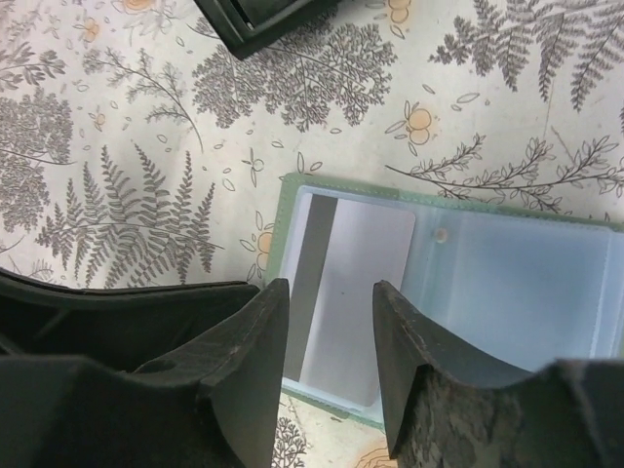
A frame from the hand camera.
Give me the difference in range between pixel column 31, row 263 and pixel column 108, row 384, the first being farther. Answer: 0.265 m
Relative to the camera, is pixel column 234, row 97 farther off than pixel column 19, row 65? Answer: no
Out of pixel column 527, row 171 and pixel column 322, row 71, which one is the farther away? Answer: pixel column 322, row 71
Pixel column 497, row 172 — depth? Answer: 0.170 m
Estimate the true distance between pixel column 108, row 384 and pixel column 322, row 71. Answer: 0.198 m
